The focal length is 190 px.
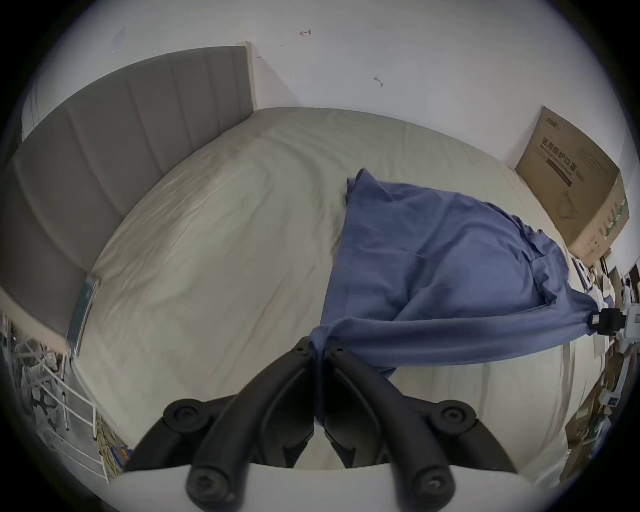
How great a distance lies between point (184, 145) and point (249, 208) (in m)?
0.41

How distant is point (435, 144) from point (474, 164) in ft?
0.53

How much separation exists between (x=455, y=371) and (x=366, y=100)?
99.3cm

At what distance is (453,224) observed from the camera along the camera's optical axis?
236 millimetres

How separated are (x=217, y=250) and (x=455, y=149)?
2.731 ft

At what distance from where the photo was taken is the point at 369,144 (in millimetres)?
441

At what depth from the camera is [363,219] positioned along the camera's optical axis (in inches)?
10.07

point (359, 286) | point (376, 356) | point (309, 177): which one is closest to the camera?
point (376, 356)

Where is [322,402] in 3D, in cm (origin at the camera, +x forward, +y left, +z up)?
(8.3, -0.1, -7.9)

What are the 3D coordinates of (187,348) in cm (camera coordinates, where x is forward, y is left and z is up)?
(15.9, 14.6, -10.0)

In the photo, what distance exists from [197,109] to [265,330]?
0.67m

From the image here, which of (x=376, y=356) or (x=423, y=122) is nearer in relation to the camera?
(x=376, y=356)

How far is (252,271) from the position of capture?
0.712ft

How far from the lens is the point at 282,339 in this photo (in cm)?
17.5

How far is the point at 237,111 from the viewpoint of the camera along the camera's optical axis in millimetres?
590

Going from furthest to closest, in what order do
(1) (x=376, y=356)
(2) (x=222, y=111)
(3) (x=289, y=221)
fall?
(2) (x=222, y=111) > (3) (x=289, y=221) > (1) (x=376, y=356)

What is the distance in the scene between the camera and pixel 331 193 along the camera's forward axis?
0.996 feet

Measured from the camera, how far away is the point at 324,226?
260 mm

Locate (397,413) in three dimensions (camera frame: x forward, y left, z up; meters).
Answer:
(0.044, -0.024, -0.050)

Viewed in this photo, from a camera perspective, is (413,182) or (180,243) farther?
(413,182)

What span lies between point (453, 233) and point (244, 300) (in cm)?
28.5

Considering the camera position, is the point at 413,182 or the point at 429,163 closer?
the point at 413,182

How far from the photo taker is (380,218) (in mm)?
254
